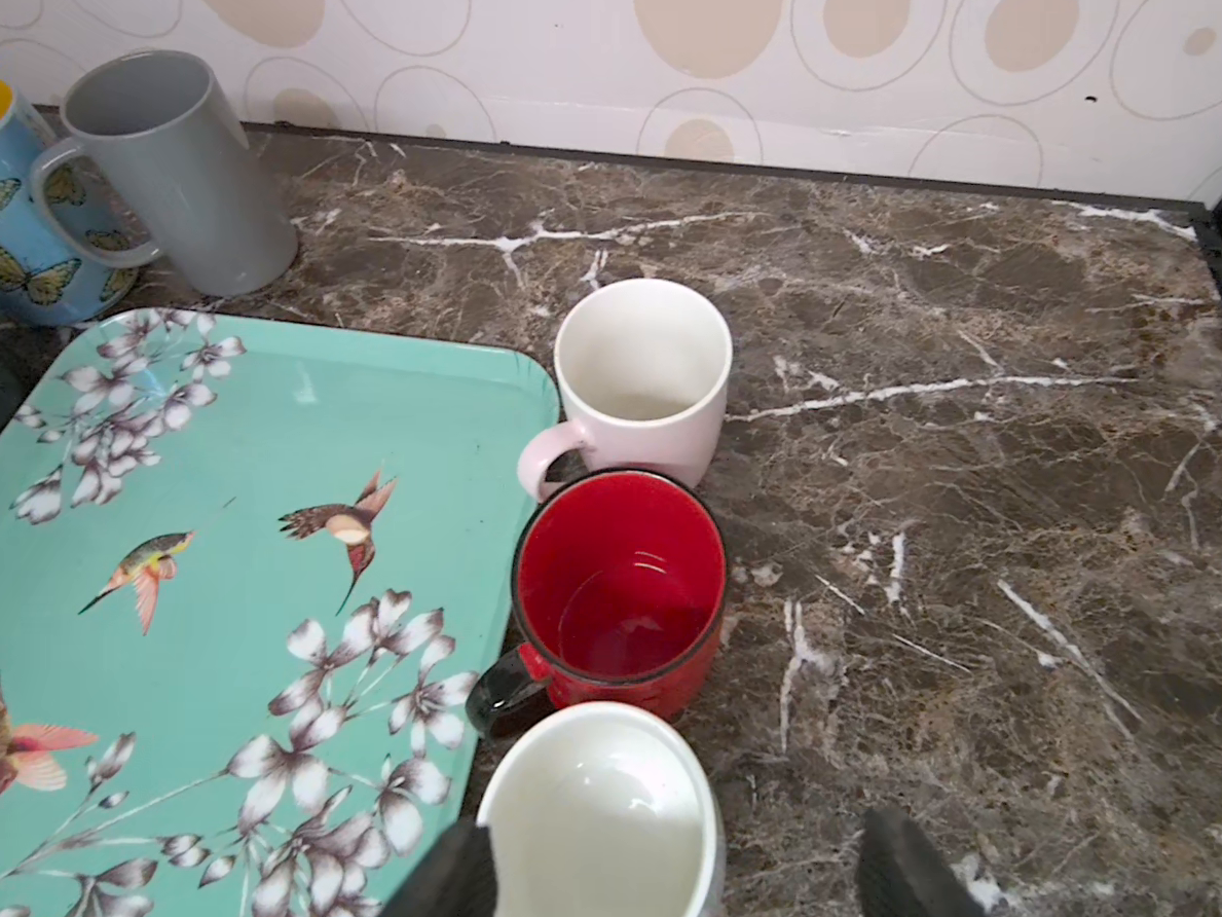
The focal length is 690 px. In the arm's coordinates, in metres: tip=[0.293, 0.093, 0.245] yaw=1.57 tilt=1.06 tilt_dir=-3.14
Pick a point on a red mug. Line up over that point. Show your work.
Red mug: at (620, 584)
Going straight down, the gripper lands at: (677, 916)
Error right in the image ≈ -0.030 m
Error up in the image ≈ 0.132 m
Image right, in the arm's axes = (cos(yaw), sin(yaw)) = (cos(1.57), sin(1.57)) = (0.001, 1.000)
Image up, in the arm's axes = (-sin(yaw), cos(yaw)) = (-1.000, 0.001)
Move = error right * image right + error up * image up = -0.030 * (0.001, 1.000) + 0.132 * (-1.000, 0.001) = (-0.132, -0.030) m
Goal = tip + move = (0.293, 0.093) + (-0.132, -0.030) = (0.161, 0.063) m
Distance to move = sqrt((-0.132)^2 + (-0.030)^2) = 0.135 m
Lined up before the move (within 0.02 m)? 0.135 >= 0.02, so no
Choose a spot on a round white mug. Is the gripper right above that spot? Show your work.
Round white mug: at (599, 850)
Going straight down, the gripper lands at: (677, 916)
Error right in the image ≈ -0.027 m
Error up in the image ≈ 0.017 m
Image right, in the arm's axes = (cos(yaw), sin(yaw)) = (cos(1.57), sin(1.57)) = (0.001, 1.000)
Image up, in the arm's axes = (-sin(yaw), cos(yaw)) = (-1.000, 0.001)
Move = error right * image right + error up * image up = -0.027 * (0.001, 1.000) + 0.017 * (-1.000, 0.001) = (-0.017, -0.027) m
Goal = tip + move = (0.293, 0.093) + (-0.017, -0.027) = (0.276, 0.066) m
Distance to move = sqrt((-0.017)^2 + (-0.027)^2) = 0.032 m
Lined up (within 0.02 m)? 0.032 >= 0.02, so no
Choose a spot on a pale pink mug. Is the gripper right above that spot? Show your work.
Pale pink mug: at (643, 379)
Going straight down, the gripper lands at: (677, 916)
Error right in the image ≈ -0.020 m
Error up in the image ≈ 0.221 m
Image right, in the arm's axes = (cos(yaw), sin(yaw)) = (cos(1.57), sin(1.57)) = (0.001, 1.000)
Image up, in the arm's axes = (-sin(yaw), cos(yaw)) = (-1.000, 0.001)
Move = error right * image right + error up * image up = -0.020 * (0.001, 1.000) + 0.221 * (-1.000, 0.001) = (-0.221, -0.020) m
Goal = tip + move = (0.293, 0.093) + (-0.221, -0.020) = (0.072, 0.073) m
Distance to move = sqrt((-0.221)^2 + (-0.020)^2) = 0.222 m
Lined up (within 0.02 m)? 0.222 >= 0.02, so no
